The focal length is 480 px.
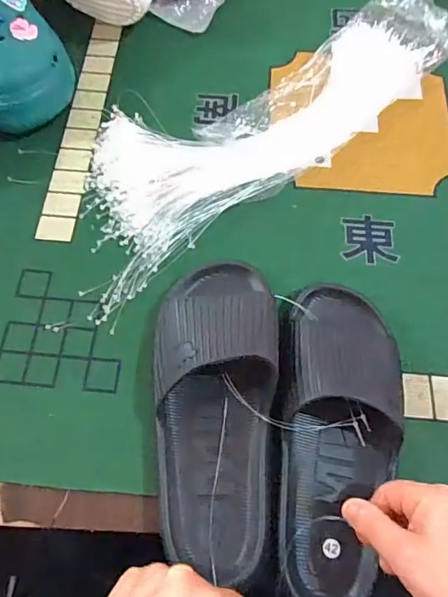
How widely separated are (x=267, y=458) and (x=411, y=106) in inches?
17.55

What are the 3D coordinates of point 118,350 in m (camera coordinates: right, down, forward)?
(-0.099, 0.049, 0.445)

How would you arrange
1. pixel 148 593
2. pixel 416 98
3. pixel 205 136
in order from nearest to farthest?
pixel 148 593 < pixel 205 136 < pixel 416 98

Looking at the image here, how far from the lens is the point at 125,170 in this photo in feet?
1.670

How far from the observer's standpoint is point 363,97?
566 millimetres

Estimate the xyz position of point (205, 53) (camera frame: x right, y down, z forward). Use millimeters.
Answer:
(-24, -318, 605)

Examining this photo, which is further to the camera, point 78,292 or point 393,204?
point 393,204

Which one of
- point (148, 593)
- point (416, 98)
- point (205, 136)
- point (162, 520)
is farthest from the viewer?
point (416, 98)

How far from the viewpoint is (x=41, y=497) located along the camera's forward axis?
0.396 metres

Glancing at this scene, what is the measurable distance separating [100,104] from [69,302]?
262 millimetres

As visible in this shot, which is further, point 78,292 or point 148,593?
point 78,292

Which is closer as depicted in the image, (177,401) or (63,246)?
(177,401)

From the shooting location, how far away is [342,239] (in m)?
0.507

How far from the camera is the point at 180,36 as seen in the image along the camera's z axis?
607mm

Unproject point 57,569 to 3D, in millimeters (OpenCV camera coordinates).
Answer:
(-172, 279, 497)

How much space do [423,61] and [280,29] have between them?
189mm

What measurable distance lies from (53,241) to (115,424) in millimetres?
202

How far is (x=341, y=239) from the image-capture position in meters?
0.506

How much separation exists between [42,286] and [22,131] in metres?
0.196

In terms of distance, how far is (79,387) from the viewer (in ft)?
1.415

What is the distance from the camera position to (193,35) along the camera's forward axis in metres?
0.611

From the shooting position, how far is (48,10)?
620mm
